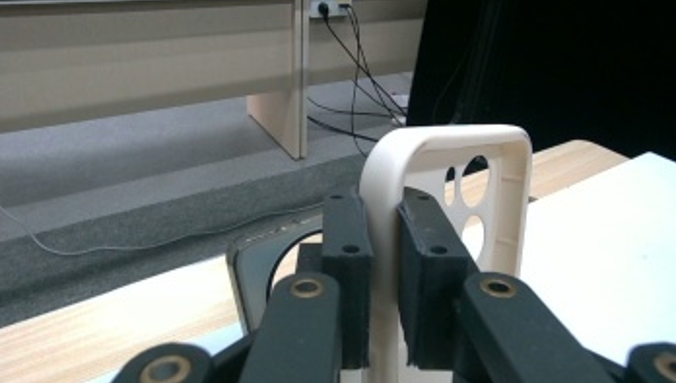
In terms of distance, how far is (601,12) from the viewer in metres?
1.114

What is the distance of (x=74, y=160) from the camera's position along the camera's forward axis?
181.1 centimetres

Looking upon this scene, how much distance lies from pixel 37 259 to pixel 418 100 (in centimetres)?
139.8

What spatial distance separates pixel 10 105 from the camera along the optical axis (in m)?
1.270

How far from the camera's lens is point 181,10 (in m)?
1.354

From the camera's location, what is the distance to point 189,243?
140.6 cm

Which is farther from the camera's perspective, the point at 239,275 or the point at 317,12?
the point at 317,12

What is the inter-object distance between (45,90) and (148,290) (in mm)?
1239

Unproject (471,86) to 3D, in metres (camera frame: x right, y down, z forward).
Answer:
(0.468, -0.368, 1.475)

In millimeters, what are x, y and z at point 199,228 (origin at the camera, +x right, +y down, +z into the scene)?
(-482, 129, 1470)

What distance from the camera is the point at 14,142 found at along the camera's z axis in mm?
1903

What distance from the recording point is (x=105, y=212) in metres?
1.522

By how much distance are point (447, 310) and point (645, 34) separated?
1.292 metres

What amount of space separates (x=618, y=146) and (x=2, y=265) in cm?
185.6

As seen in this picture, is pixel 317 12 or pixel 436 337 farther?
pixel 317 12

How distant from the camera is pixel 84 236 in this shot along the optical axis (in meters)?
1.414

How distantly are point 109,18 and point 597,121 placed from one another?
1.476 meters

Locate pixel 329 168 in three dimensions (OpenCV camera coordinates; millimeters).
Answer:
(-37, -101, 1843)

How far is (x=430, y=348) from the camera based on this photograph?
8.1 centimetres

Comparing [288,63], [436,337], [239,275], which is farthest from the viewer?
[288,63]

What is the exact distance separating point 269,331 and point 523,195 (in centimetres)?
14.8

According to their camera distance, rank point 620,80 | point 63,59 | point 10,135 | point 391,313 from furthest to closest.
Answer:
point 10,135
point 63,59
point 620,80
point 391,313

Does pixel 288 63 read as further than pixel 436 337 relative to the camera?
Yes
